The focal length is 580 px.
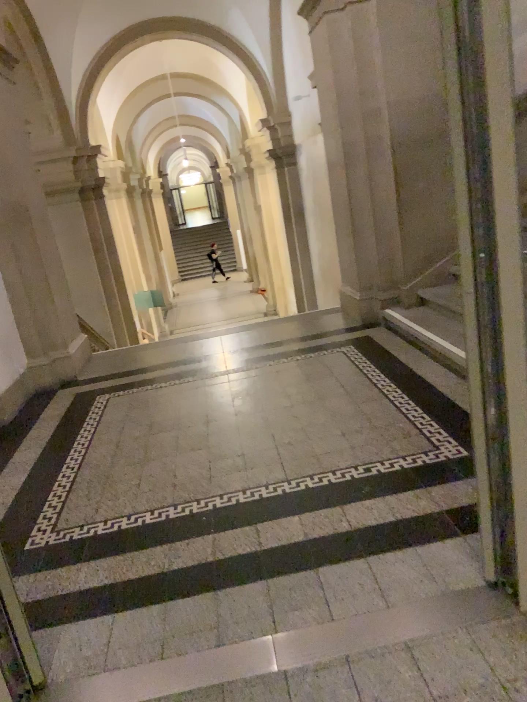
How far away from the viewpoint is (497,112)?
151 centimetres

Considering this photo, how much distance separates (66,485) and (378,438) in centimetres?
182

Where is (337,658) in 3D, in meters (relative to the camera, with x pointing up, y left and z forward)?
(-1.00, -0.24, 1.86)

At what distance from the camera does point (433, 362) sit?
14.0ft

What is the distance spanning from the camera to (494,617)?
192 centimetres

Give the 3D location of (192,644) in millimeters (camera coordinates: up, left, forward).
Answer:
(-1048, 244, 2029)

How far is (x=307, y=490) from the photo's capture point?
2.89m

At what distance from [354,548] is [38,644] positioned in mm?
1248

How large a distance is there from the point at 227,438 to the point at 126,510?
855 mm

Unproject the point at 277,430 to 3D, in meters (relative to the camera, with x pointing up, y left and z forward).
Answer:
(-0.55, -0.09, 3.65)

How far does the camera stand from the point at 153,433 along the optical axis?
12.9ft

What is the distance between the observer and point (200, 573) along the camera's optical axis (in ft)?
7.87

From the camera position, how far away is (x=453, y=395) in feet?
12.0

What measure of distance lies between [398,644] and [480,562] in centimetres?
44

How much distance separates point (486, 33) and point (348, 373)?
310 cm

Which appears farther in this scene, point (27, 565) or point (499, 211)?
point (27, 565)

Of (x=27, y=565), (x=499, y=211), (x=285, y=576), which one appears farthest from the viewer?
(x=27, y=565)

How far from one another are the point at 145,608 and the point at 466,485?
1500mm

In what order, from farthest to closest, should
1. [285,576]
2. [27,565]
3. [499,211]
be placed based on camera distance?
[27,565]
[285,576]
[499,211]

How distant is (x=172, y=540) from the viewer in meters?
2.67

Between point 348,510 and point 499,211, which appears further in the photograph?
point 348,510

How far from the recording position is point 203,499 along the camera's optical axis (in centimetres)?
298
